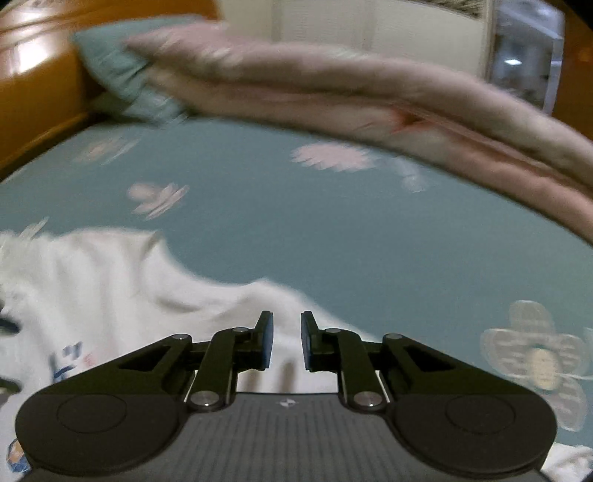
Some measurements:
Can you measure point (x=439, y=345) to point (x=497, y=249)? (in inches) 8.1 inches
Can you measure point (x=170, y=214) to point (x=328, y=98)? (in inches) 16.0 inches
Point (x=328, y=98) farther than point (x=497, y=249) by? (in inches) 8.1 inches
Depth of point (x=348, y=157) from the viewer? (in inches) 18.9 inches
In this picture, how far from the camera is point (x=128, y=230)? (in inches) 12.5 inches
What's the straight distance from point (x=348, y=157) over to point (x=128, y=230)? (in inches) 15.3 inches
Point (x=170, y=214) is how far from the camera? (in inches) 13.4 inches
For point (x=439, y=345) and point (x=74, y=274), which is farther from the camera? Point (x=74, y=274)
